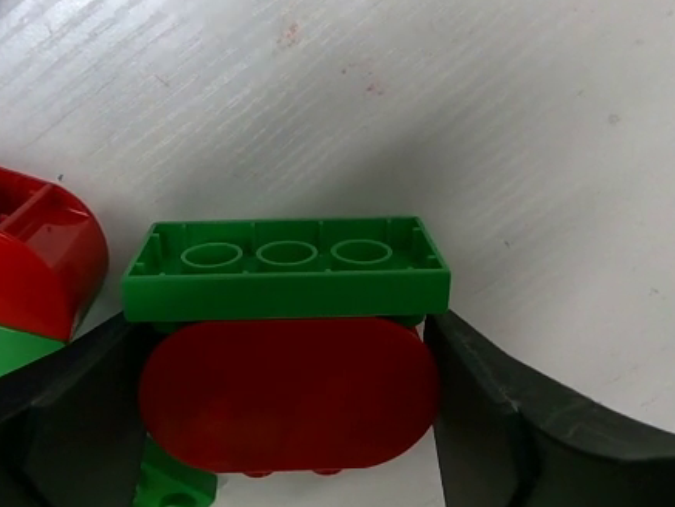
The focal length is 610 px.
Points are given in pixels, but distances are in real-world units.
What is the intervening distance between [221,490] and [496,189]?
0.11 m

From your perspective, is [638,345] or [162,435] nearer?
[162,435]

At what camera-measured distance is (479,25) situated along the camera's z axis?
132mm

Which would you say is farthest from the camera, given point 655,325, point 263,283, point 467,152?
point 655,325

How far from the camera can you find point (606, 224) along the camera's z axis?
6.06 inches

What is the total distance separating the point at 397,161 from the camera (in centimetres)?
14.2

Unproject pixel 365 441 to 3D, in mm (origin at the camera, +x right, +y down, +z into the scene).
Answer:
(6, 41, 132)

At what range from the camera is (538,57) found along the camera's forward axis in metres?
0.14

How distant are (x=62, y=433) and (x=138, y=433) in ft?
0.13

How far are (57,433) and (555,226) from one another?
12.0 cm

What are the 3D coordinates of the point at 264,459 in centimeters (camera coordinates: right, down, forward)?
(-1.6, 4.5, 13.2)

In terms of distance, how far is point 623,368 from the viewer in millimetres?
172

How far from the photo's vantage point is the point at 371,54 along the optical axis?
13.2cm

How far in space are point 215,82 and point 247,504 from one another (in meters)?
0.12

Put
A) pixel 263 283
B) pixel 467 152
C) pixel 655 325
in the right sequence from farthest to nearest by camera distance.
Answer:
1. pixel 655 325
2. pixel 467 152
3. pixel 263 283

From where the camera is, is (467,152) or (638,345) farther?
(638,345)

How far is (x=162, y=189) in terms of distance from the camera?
138mm

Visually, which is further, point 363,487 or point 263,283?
point 363,487

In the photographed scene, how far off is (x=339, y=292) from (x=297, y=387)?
23mm

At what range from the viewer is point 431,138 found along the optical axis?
5.53 inches

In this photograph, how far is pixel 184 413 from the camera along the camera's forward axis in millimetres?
126

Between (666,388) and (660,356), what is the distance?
0.039ft

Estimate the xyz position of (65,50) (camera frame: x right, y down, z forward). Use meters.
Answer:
(-0.057, -0.043, 0.124)
